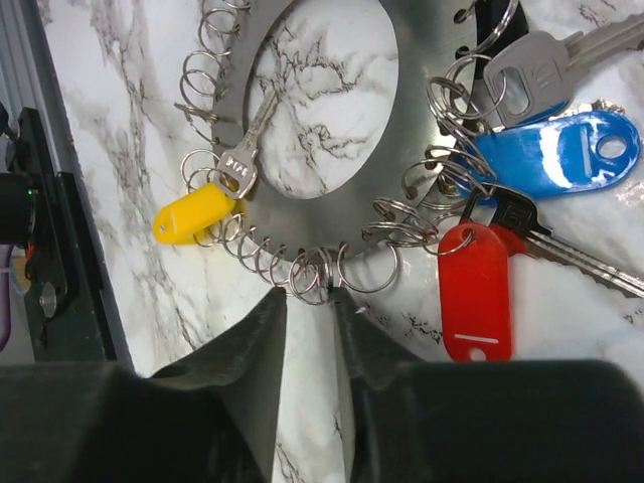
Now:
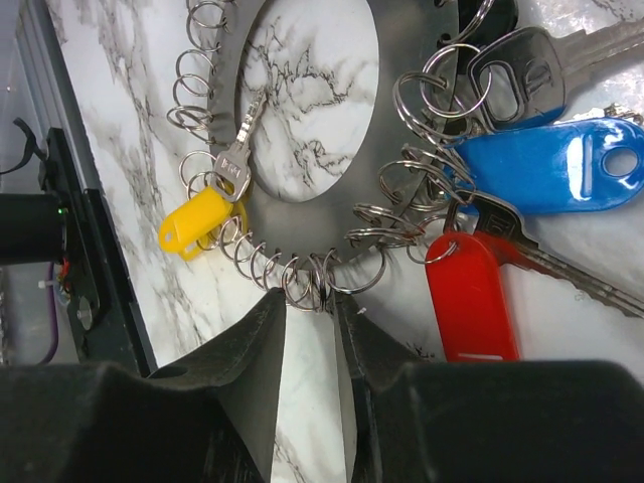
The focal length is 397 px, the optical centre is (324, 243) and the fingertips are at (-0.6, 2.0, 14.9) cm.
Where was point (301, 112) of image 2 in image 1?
[308, 98]
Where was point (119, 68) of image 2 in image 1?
[112, 51]
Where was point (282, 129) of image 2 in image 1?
[287, 114]
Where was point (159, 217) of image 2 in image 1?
[145, 200]
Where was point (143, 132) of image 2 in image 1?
[134, 114]
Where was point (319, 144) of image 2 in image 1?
[324, 128]
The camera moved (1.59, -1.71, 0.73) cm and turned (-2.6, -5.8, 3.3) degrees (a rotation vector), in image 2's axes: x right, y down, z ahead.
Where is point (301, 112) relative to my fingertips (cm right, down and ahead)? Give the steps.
Same point in image 1: (308, 98)
Lens distortion: small
Without the rotation = (308, 98) rotated by (2.6, 5.8, -3.3) degrees = (339, 77)
Shift in x = 339 - 301 = 38 px
Pixels from centre = 339 - 324 = 15 px
Depth = (focal length × move right - pixels from centre × move ahead) / shift = (397 × 1.59 - 15 × 0.73) / 38 = (631.23 - 10.95) / 38 = 620.28 / 38 = 16.3 cm
Right of the camera = (x - centre x) × depth / focal length = (301 - 324) × 16.3 / 397 = -0.9 cm
Down from the camera = (y - centre y) × depth / focal length = (112 - 243) × 16.3 / 397 = -5.4 cm
From the fingertips = (right, down, depth) - fingertips = (-0.9, -5.4, 16.3) - (-0.6, 2.0, 14.9) = (-0.3, -7.4, 1.4) cm
If I closed now, would that point be between the fingertips? no
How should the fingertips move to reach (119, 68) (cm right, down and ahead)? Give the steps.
Same point in image 1: (112, 51)
Lens distortion: small
Without the rotation = (112, 51) rotated by (2.6, 5.8, -3.3) degrees = (146, 49)
Shift in x = 146 - 119 = 27 px
Pixels from centre = 146 - 324 = -178 px
Depth = (focal length × move right - pixels from centre × move ahead) / shift = (397 × 1.59 - (-178) × 0.73) / 27 = (631.23 - (-129.94)) / 27 = 761.17 / 27 = 28.2 cm
Right of the camera ≈ -14.8 cm
Down from the camera ≈ -12.6 cm
From the fingertips = (right, down, depth) - fingertips = (-14.8, -12.6, 28.2) - (-0.6, 2.0, 14.9) = (-14.2, -14.6, 13.3) cm
If I closed now, would that point be between the fingertips? no
